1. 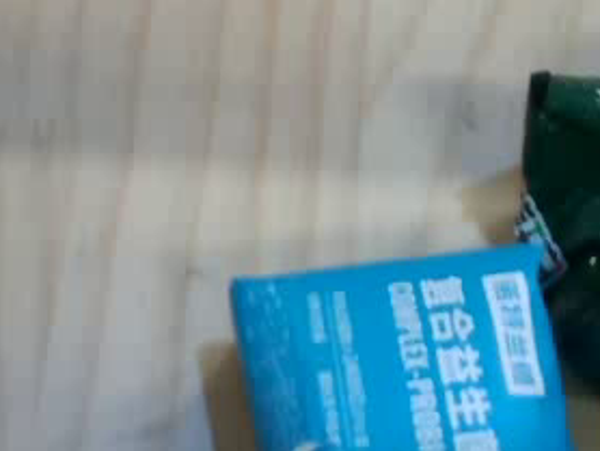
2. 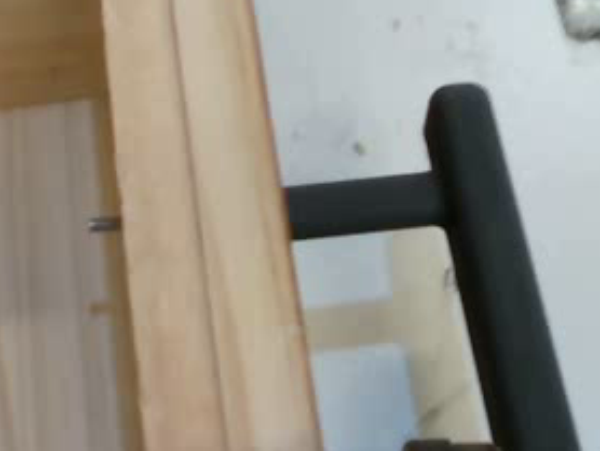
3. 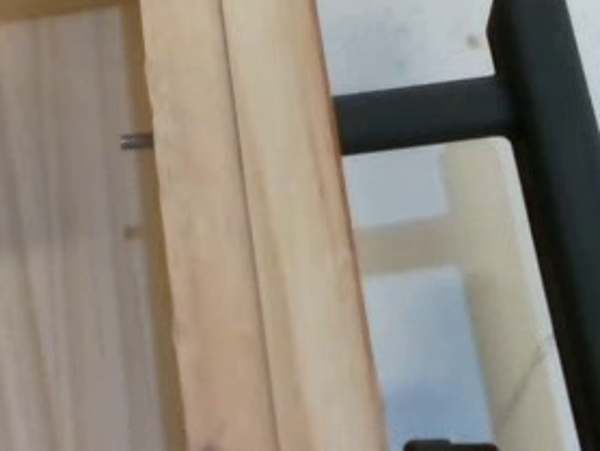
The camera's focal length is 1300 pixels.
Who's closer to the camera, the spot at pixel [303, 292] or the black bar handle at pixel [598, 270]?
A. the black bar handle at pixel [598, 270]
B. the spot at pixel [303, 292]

B

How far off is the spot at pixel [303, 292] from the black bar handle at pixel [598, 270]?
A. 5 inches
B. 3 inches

B

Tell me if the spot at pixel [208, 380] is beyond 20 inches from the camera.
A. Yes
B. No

B

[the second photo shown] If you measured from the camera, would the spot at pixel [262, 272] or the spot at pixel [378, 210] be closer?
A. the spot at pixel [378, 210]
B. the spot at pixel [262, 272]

B

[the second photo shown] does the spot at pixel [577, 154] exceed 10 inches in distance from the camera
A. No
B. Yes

B

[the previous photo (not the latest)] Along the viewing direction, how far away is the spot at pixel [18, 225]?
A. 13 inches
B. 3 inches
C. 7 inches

A

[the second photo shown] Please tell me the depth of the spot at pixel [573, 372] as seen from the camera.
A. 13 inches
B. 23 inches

A

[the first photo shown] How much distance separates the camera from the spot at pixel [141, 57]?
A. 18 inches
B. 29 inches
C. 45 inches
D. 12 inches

D

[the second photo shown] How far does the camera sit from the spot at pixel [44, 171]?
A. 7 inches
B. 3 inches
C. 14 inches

C

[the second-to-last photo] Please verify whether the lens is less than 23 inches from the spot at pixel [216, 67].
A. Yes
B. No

A

